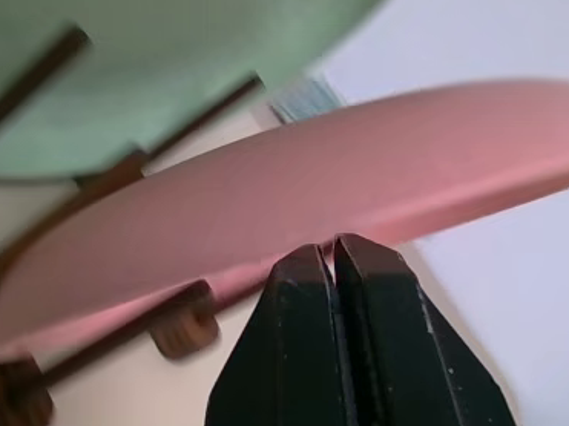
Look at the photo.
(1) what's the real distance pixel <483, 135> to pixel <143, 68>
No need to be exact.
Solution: around 18 cm
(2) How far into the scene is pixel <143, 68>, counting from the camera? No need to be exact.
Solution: around 25 cm
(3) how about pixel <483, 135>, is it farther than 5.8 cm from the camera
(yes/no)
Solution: yes
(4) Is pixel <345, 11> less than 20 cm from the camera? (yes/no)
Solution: no
